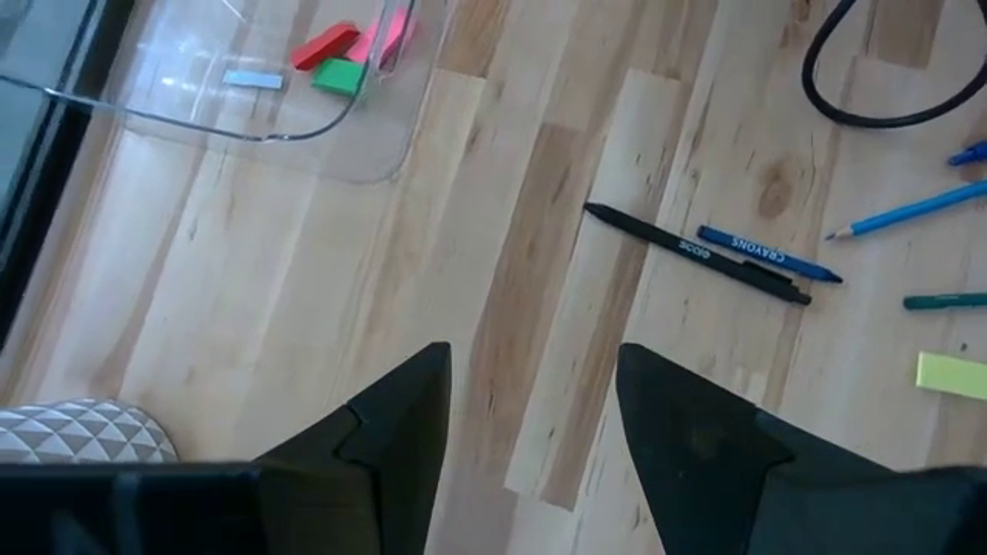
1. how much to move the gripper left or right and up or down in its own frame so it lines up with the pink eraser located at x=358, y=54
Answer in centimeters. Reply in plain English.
Aligning the claw with the pink eraser located at x=358, y=54 in the gripper frame takes 10.5 cm left and 8.5 cm up.
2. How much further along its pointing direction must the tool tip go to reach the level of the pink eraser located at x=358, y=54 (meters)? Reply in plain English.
Moving straight along its axis, the tool tip reaches the level of the pink eraser located at x=358, y=54 after 0.273 m.
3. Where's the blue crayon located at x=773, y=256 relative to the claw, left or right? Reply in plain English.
The lateral correction needed for the blue crayon located at x=773, y=256 is to the right.
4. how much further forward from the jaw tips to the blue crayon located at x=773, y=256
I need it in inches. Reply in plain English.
In the gripper's forward direction, the gap from the tips to the blue crayon located at x=773, y=256 measures 7.3 in.
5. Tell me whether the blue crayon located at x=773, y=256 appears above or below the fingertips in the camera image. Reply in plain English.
The blue crayon located at x=773, y=256 appears above the fingertips in the camera image.
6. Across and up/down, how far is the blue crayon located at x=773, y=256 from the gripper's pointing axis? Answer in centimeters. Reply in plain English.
In the gripper's frame, pointing the fingers straight at the blue crayon located at x=773, y=256 calls for a shift of 15.3 cm right and 3.1 cm down.
